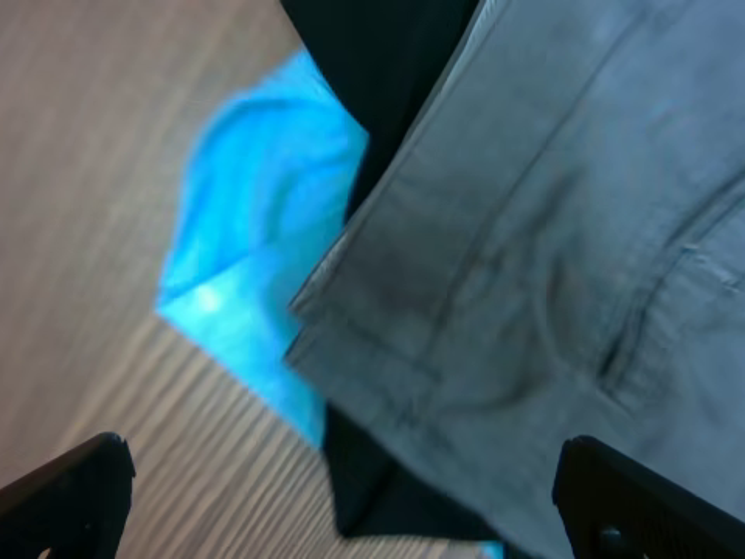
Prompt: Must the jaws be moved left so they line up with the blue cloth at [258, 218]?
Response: Yes

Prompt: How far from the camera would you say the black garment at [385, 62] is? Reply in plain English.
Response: I'd say 7.3 inches.

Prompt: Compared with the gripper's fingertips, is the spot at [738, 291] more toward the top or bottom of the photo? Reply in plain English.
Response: The spot at [738, 291] is nearer the top of the photo than the gripper's fingertips.

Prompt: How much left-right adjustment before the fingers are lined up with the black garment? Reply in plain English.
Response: 0.6 inches to the right.

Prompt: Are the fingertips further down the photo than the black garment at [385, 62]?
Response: Yes.

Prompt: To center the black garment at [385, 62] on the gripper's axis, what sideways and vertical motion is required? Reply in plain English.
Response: Move 0.6 inches to the right and 2.6 inches up.

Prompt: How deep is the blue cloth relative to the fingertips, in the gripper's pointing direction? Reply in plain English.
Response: 4.6 inches ahead.

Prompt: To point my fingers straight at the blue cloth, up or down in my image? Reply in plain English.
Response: Nudge it up.

